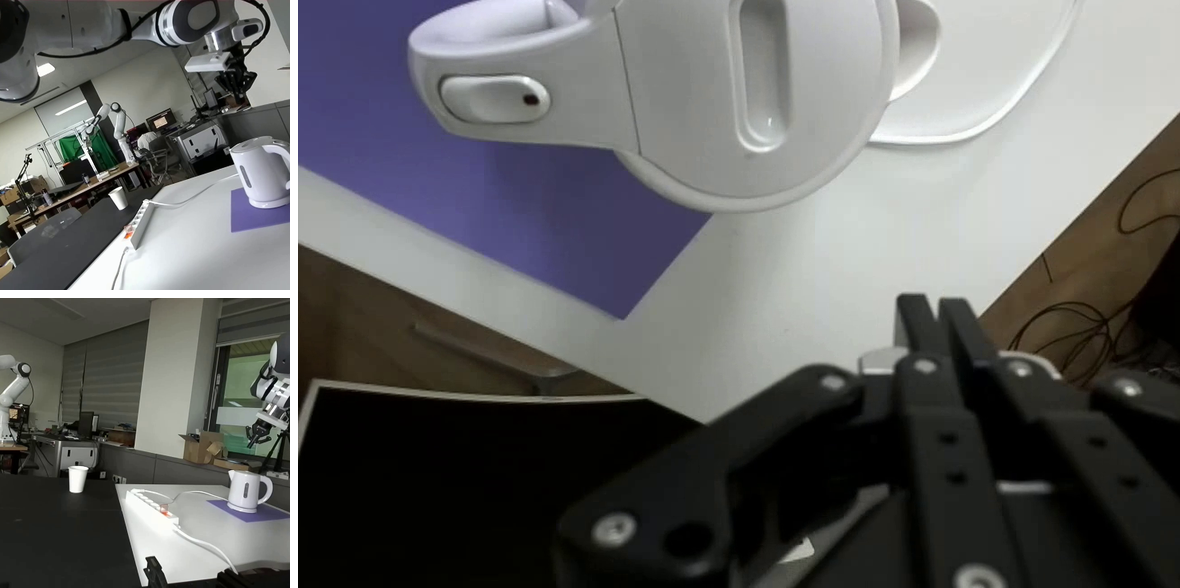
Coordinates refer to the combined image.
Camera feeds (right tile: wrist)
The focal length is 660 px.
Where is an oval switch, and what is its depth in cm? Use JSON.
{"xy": [495, 101], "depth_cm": 22.5}
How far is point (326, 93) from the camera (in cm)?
34.4
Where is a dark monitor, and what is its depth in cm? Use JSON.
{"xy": [447, 490], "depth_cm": 103.0}
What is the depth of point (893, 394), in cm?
12.4
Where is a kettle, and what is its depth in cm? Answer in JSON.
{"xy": [815, 75], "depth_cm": 24.9}
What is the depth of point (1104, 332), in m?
2.032
